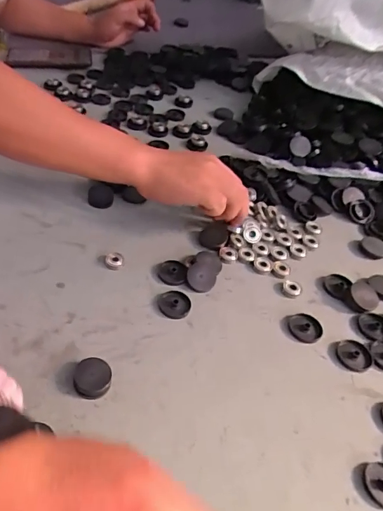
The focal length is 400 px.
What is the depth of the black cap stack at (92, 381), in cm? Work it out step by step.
Endpoints: (92, 357), (92, 399)
Real size ≈ 3.7 cm
Apparent size = 399 − 357 = 42 px
Distance from the camera = focal length × real size ÷ apparent size = 400 × 3.7 ÷ 42 = 35.2 cm
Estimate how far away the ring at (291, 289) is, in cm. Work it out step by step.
Endpoints: (280, 289), (301, 289)
Real size ≈ 2.4 cm
Apparent size = 301 − 280 = 21 px
Distance from the camera = focal length × real size ÷ apparent size = 400 × 2.4 ÷ 21 = 45.7 cm
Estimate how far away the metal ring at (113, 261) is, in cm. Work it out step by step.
Endpoints: (104, 260), (123, 260)
Real size ≈ 2.2 cm
Apparent size = 123 − 104 = 19 px
Distance from the camera = focal length × real size ÷ apparent size = 400 × 2.2 ÷ 19 = 46.3 cm
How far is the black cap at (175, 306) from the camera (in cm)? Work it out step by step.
Endpoints: (156, 304), (191, 304)
Real size ≈ 3.7 cm
Apparent size = 191 − 156 = 35 px
Distance from the camera = focal length × real size ÷ apparent size = 400 × 3.7 ÷ 35 = 42.3 cm
